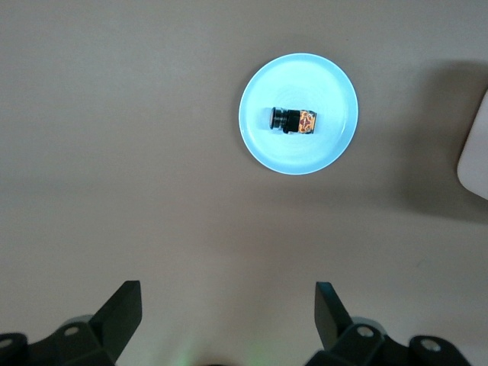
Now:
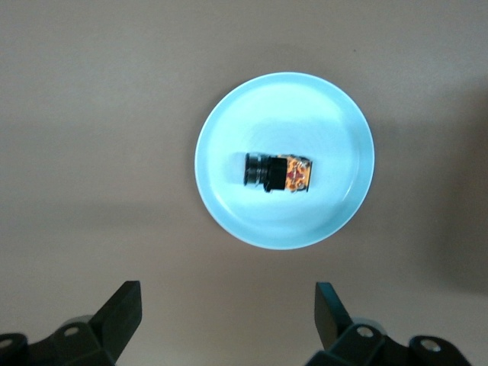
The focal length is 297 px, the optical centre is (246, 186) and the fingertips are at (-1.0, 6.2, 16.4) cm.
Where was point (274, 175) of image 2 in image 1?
[291, 121]
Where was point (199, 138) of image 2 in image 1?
[242, 97]
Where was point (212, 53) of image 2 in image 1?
[252, 39]
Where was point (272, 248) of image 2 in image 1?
[289, 174]
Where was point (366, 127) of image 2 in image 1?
[353, 92]
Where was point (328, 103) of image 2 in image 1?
[328, 75]
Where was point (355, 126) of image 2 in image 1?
[346, 91]
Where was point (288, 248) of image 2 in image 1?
[299, 173]
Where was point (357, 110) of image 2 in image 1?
[348, 81]
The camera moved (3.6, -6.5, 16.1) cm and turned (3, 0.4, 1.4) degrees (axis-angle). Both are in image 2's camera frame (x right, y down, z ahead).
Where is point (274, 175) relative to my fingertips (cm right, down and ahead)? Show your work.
Match in image 1: (291, 121)
Lens distortion: small
With the camera's turn undone = (291, 121) rotated by (-3, -0.4, -1.4) degrees = (287, 136)
Shift in y = 136 - 175 = -39 px
Pixels from centre = 136 - 186 = -50 px
Depth = (focal length × move down - pixels from centre × move ahead) / shift = (297 × (-6.5) - (-50) × 16.1) / (-39) = (-1930.5 - (-805)) / (-39) = -1125.5 / (-39) = 28.9 cm
Right of the camera = (x - centre x) × depth / focal length = (274 - 246) × 28.9 / 297 = 2.7 cm
Down from the camera = (y - centre y) × depth / focal length = (175 - 186) × 28.9 / 297 = -1.1 cm
From the fingertips = (right, down, depth) - fingertips = (2.7, -1.1, 28.9) - (-1.0, 6.2, 16.4) = (3.7, -7.3, 12.5) cm
If I closed now, would that point be between the fingertips? no
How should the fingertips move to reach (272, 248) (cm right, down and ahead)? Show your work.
Match in image 1: (289, 174)
Lens distortion: small
With the camera's turn undone = (289, 174) rotated by (-3, -0.4, -1.4) degrees = (287, 189)
Shift in y = 189 - 248 = -59 px
Pixels from centre = 189 - 186 = 3 px
Depth = (focal length × move down - pixels from centre × move ahead) / shift = (297 × (-6.5) - 3 × 16.1) / (-59) = (-1930.5 - 48.3) / (-59) = -1978.8 / (-59) = 33.5 cm
Right of the camera = (x - centre x) × depth / focal length = (272 - 246) × 33.5 / 297 = 2.9 cm
Down from the camera = (y - centre y) × depth / focal length = (248 - 186) × 33.5 / 297 = 7.0 cm
From the fingertips = (right, down, depth) - fingertips = (2.9, 7.0, 33.5) - (-1.0, 6.2, 16.4) = (3.9, 0.8, 17.1) cm
If I closed now, would that point be between the fingertips? no
